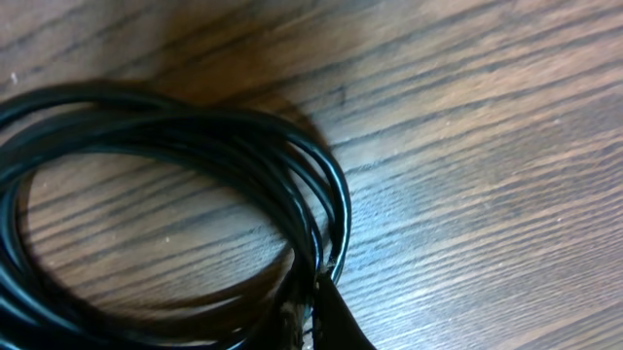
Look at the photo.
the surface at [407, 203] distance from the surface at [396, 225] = 9 mm
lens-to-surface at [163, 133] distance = 81 mm
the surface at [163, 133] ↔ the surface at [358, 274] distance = 82 mm
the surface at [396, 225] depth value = 110 mm
